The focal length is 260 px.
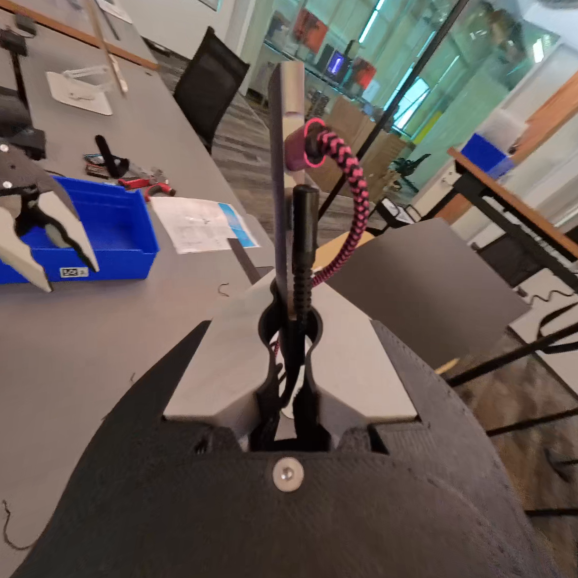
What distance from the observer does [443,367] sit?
17.81 inches

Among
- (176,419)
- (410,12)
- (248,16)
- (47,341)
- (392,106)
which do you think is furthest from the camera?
(410,12)

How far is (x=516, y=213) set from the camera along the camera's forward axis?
1.358 m

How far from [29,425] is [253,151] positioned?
3.525 metres

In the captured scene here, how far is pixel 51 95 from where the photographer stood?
3.001 ft

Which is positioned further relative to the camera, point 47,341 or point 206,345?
point 47,341

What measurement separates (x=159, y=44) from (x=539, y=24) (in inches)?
190.28

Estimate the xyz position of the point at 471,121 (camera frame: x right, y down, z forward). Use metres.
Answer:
(2.898, -2.645, 4.153)

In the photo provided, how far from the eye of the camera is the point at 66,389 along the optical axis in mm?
411

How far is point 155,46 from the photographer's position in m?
3.968

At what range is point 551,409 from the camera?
2.766m

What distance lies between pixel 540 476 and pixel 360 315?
304.8 cm

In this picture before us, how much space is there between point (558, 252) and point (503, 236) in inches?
51.63

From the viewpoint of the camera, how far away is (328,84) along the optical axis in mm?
4991

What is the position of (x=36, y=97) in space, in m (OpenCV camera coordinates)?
(-0.824, -0.620, 0.868)

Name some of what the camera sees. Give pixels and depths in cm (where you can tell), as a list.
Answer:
- black cable (305,220)
- red braided usb-c cable (357,200)
- hub (281,174): 8.1 cm

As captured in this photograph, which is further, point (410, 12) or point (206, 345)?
point (410, 12)

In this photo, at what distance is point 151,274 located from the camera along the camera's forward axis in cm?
62.5
